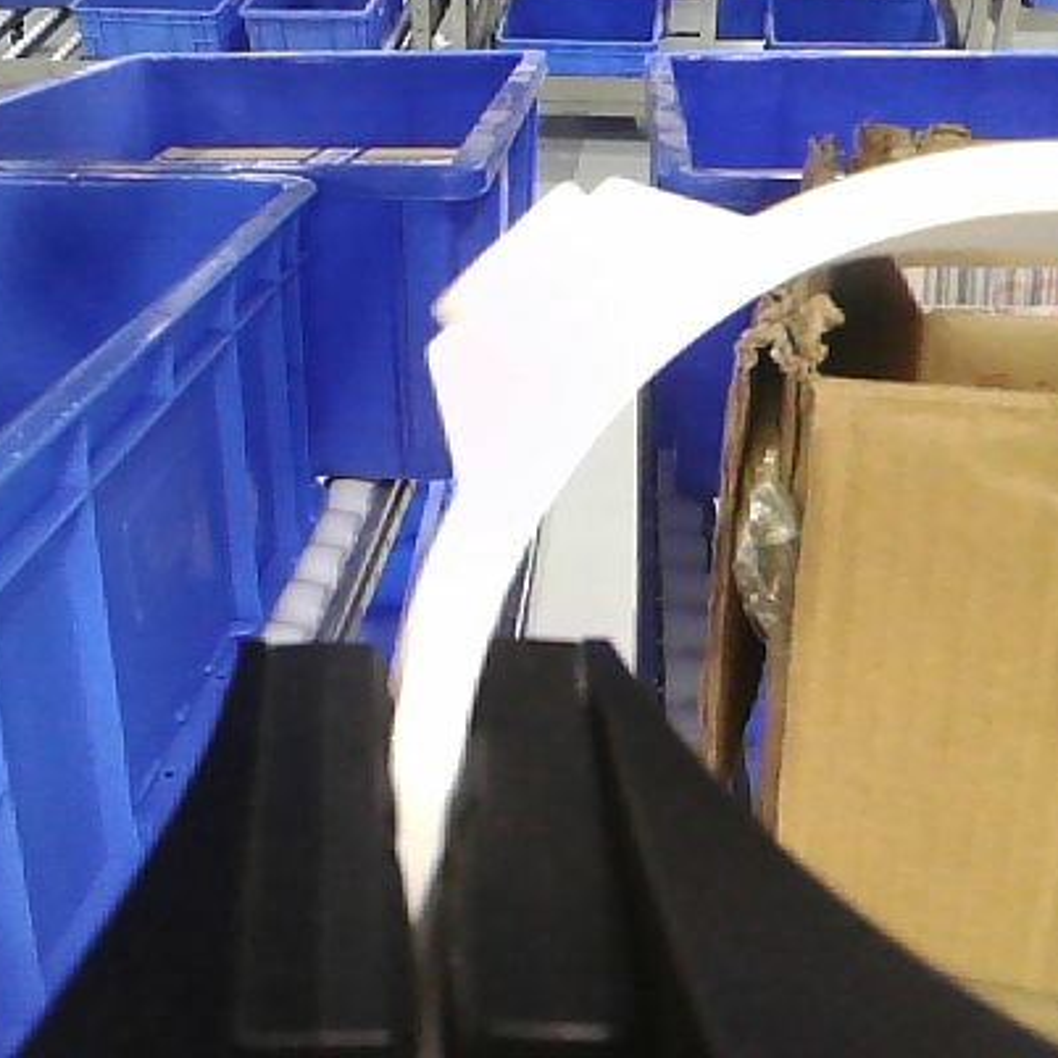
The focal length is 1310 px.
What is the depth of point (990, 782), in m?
0.31
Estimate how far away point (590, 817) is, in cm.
9.0
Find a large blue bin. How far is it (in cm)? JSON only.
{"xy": [735, 117], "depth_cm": 94.8}
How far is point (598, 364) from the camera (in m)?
0.10
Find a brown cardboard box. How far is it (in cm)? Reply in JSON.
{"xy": [1017, 743], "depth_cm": 30.2}
